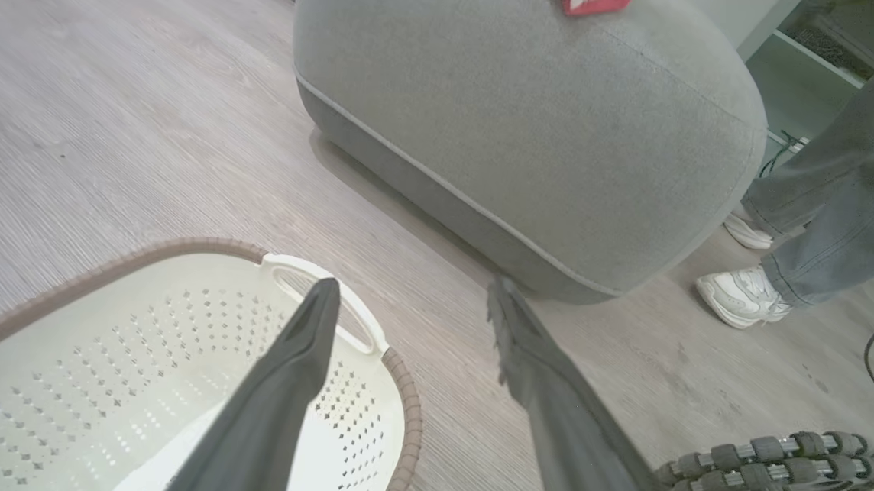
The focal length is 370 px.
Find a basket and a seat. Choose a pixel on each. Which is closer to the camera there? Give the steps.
Basket: pixel (92, 362), depth ≈ 25.2 cm
Seat: pixel (519, 134), depth ≈ 41.3 cm
Comparison: 25.2 < 41.3
Closer to the camera: basket
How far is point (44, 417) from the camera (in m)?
0.234
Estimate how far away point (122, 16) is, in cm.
70.2
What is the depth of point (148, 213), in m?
0.447
